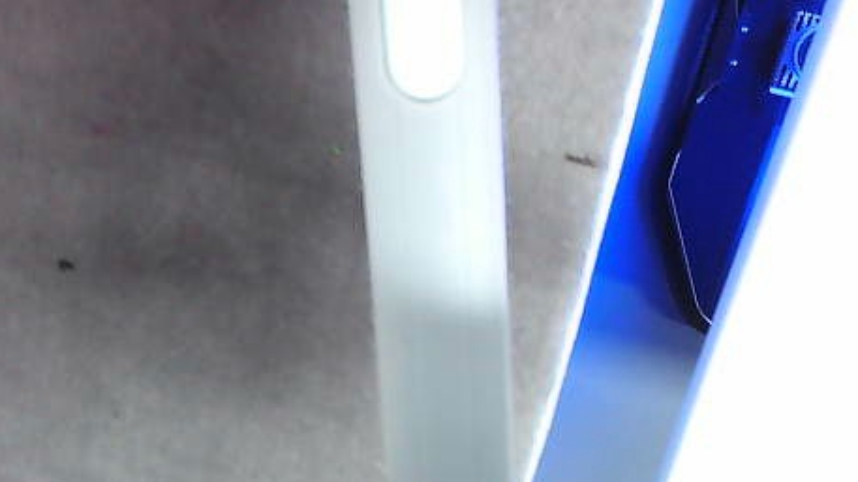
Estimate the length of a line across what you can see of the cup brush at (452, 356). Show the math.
Physical span ≈ 1.8 cm
Opposite edges: (378, 362), (509, 352)
Apparent span = √((509 - 378)² + (362 - 352)²) = 131 px
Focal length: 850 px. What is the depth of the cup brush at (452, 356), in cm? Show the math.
Depth = focal length × physical span / apparent span = 850 × 1.8 / 131 = 11.7 cm
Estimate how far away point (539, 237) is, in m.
0.237
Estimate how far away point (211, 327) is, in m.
0.261
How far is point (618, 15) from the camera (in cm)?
22.1
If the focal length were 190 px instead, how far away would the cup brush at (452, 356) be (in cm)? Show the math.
Depth = focal length × physical span / apparent span = 190 × 1.8 / 131 = 2.6 cm
